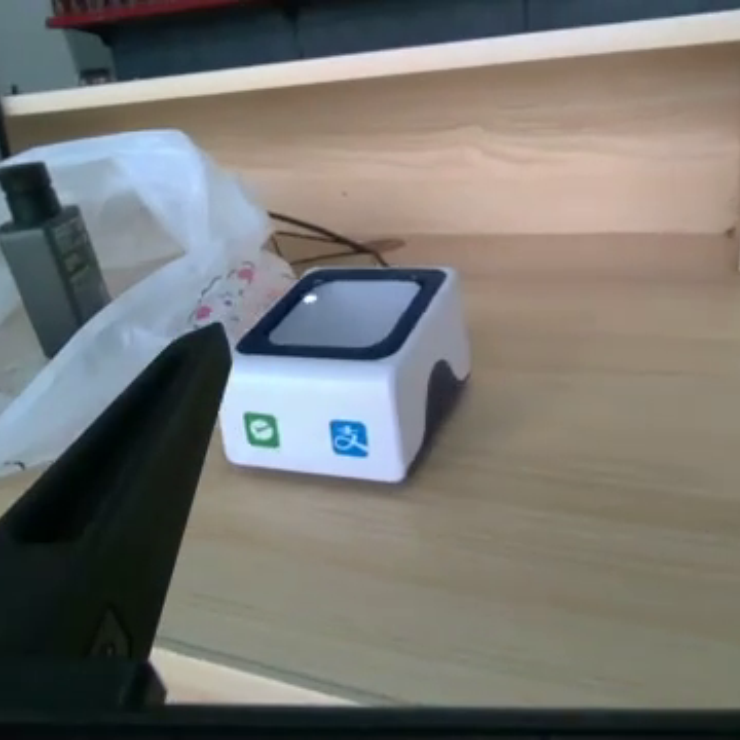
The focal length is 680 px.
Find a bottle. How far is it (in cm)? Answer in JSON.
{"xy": [44, 237], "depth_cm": 47.2}
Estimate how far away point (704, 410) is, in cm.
35.0
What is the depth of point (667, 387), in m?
0.373
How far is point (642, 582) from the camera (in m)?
0.254
